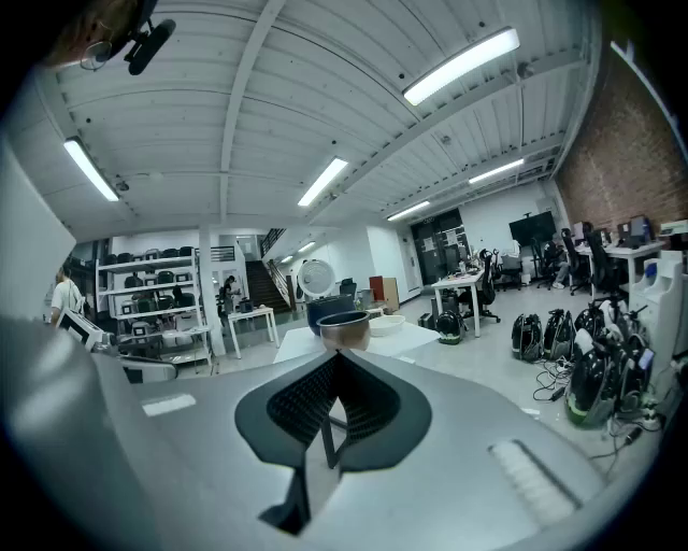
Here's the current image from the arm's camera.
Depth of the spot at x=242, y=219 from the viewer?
approximately 10.8ft
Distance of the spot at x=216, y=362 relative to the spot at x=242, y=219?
approximately 9.8ft
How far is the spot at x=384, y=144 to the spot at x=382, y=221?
approximately 8.7ft
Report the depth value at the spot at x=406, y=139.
approximately 5.8ft
